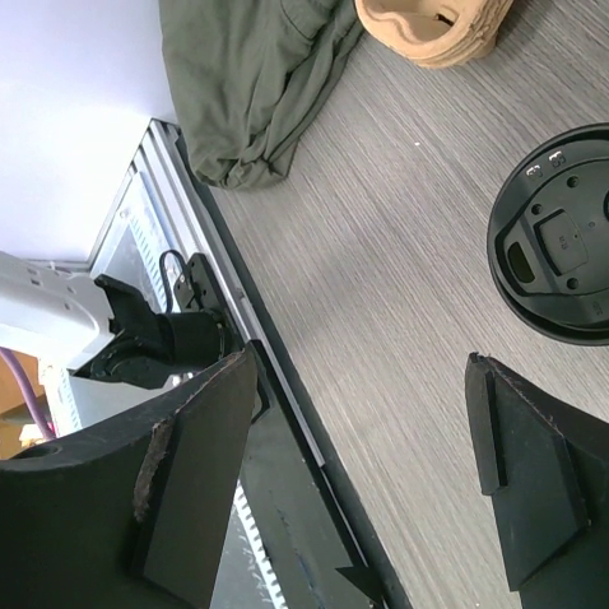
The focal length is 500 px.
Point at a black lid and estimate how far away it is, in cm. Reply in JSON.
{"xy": [604, 232], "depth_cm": 18.5}
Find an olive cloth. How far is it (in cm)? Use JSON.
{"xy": [256, 66], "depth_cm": 45.8}
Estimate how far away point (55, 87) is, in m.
0.546
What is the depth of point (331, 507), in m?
0.435
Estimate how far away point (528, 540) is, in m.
0.099
